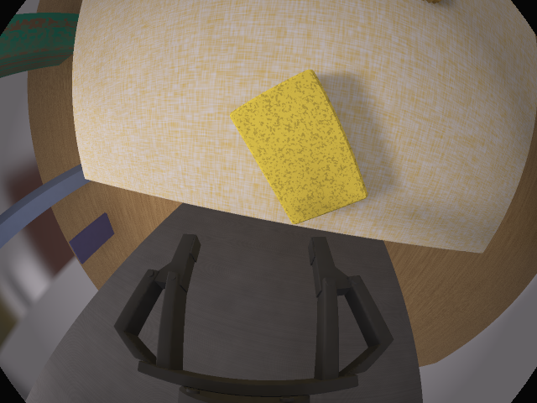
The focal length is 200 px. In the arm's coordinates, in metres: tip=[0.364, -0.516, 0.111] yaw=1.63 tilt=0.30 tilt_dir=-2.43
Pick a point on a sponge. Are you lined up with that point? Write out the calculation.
Sponge: pixel (301, 148)
Going straight down, the gripper lands at: (273, 191)
Gap right in the image ≈ 0.024 m
Gap up in the image ≈ 0.051 m
Image right, in the arm's axes = (cos(yaw), sin(yaw)) = (cos(1.63), sin(1.63)) = (-0.059, 0.998)
Image up, in the arm's axes = (-sin(yaw), cos(yaw)) = (-0.998, -0.059)
Move = gap right × image right + gap up × image up = 0.024 × (-0.059, 0.998) + 0.051 × (-0.998, -0.059) = (-0.052, 0.021) m
Target = tip + move = (0.364, -0.516) + (-0.052, 0.021) = (0.312, -0.495) m
Length of the move = √((-0.052)² + 0.021²) = 0.056 m
Lined up (within 0.02 m)? 0.056 ≥ 0.02, so no
